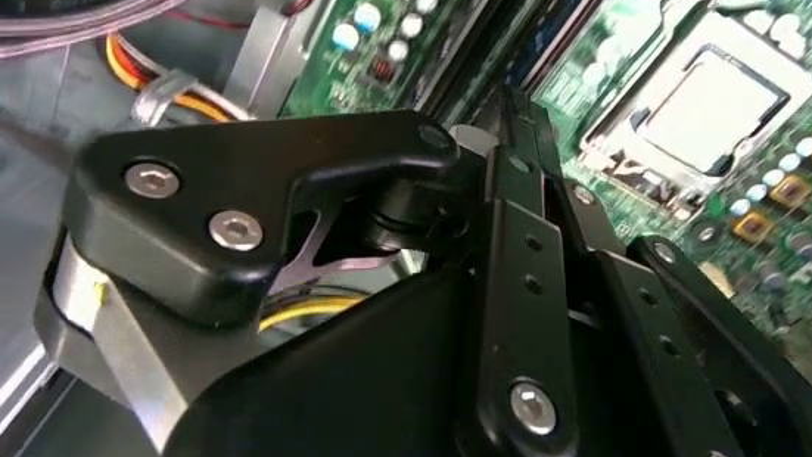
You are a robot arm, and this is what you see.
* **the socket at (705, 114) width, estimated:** 0.065 m
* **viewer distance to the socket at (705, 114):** 0.187 m
